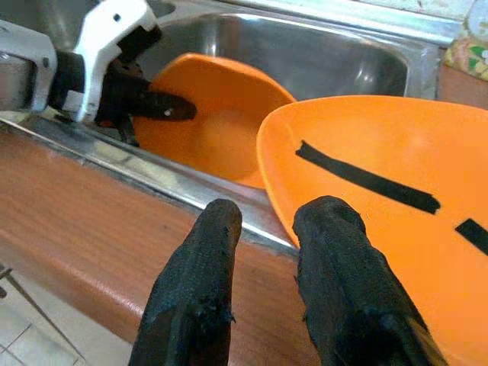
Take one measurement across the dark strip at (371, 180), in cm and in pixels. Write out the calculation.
Physical size: about 9.2 cm
Opposite edges: (299, 150), (438, 208)
Size in pixels = sqrt((438 - 299)^2 + (208 - 150)^2) = 151 px
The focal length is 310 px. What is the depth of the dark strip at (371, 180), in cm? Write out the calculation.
Distance from the camera = focal length * physical size / size in pixels = 310 * 9.2 / 151 = 18.9 cm
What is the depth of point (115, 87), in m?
0.245
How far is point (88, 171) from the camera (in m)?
0.207
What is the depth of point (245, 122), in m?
0.320
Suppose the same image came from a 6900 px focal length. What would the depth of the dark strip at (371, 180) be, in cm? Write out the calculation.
Distance from the camera = focal length * physical size / size in pixels = 6900 * 9.2 / 151 = 420.4 cm
